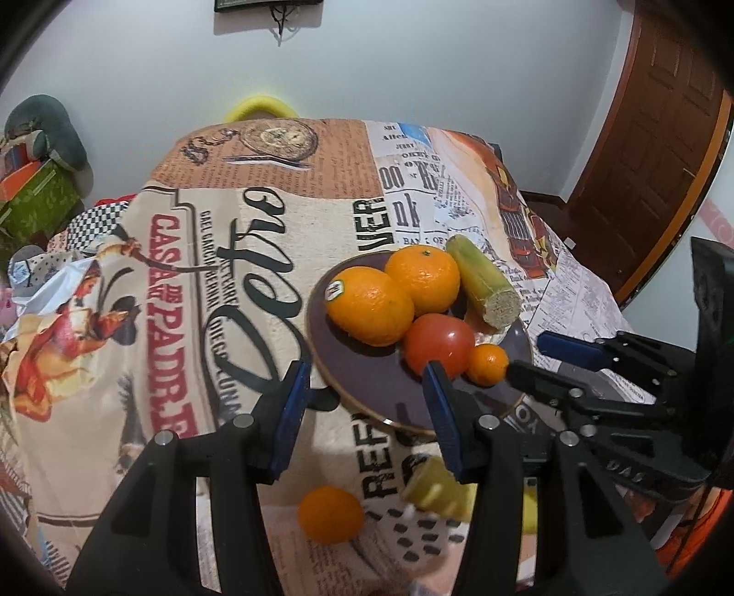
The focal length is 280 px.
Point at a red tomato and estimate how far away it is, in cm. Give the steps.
Location: (442, 338)
Opposite edges: (402, 343), (472, 348)
Size in the image = √((472 − 402)² + (348 − 343)²) = 70 px
True size ≈ 4.8 cm
Depth = focal length × true size / size in the image = 280 × 4.8 / 70 = 19.2 cm
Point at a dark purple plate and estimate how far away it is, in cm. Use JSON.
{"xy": [370, 377], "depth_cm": 19.0}
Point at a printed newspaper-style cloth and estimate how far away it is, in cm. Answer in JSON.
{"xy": [146, 350], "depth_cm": 16.5}
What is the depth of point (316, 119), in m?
0.444
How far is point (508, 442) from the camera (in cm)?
6.4
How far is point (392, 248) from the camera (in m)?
0.303
